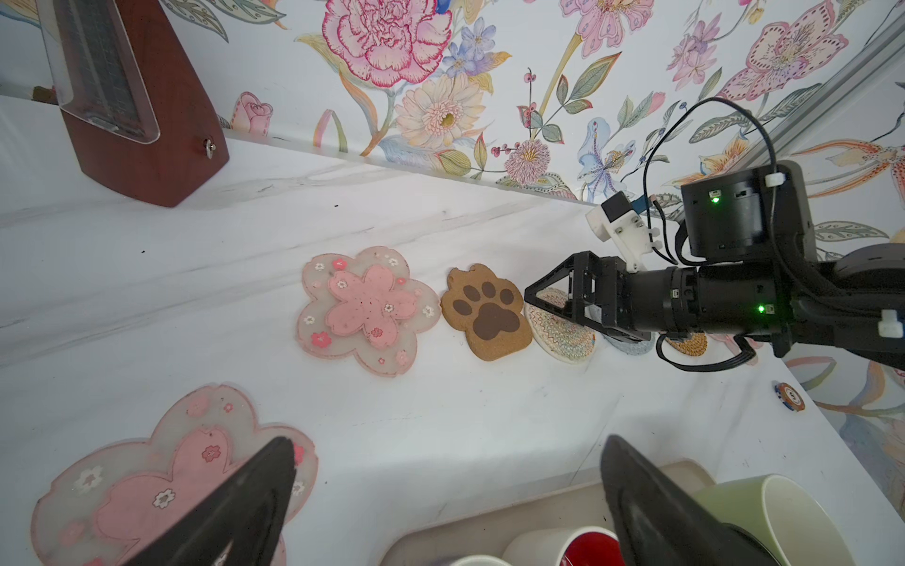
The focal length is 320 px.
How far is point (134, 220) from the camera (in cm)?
31.4
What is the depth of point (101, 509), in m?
0.200
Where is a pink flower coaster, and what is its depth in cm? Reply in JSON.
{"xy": [366, 315], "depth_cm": 33.8}
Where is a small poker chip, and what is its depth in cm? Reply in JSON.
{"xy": [787, 394], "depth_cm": 49.3}
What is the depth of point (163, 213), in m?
0.328
